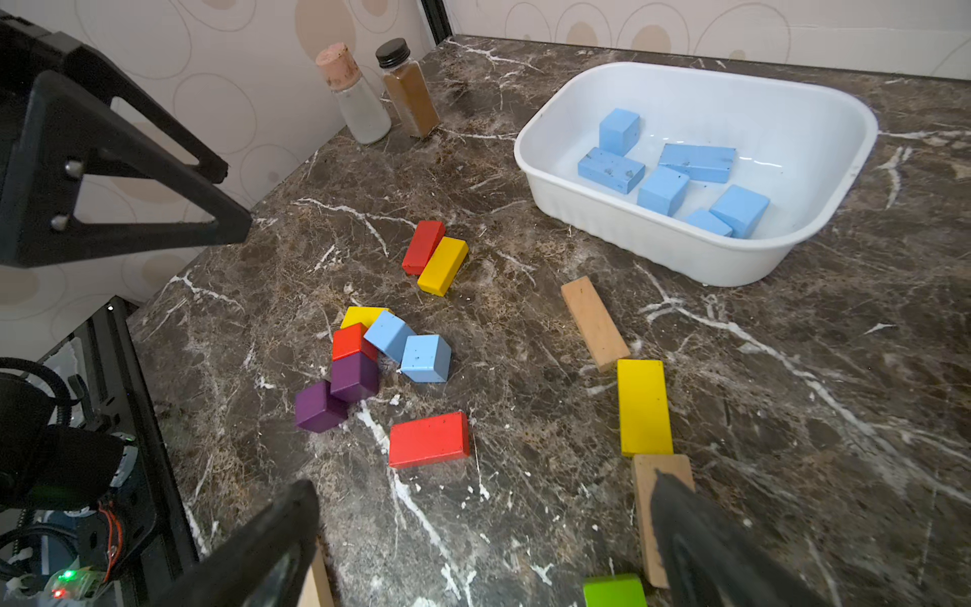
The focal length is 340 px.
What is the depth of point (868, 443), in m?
0.199
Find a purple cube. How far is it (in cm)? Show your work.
Location: (321, 412)
Opposite edges: (308, 387), (328, 429)
Span in the image = √((328 - 308)² + (429 - 387)²) = 47 px
Actual span ≈ 3.8 cm
Depth = focal length · actual span / span in the image = 340 · 3.8 / 47 = 27.5 cm
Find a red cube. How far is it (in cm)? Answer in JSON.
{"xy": [349, 338], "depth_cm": 31.3}
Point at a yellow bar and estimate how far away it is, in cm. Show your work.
Location: (645, 422)
Opposite edges: (619, 408), (667, 405)
Span in the image = √((667 - 619)² + (408 - 405)²) = 48 px
Actual span ≈ 3.0 cm
Depth = focal length · actual span / span in the image = 340 · 3.0 / 48 = 21.2 cm
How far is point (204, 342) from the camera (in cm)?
41.4
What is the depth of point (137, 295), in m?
0.543
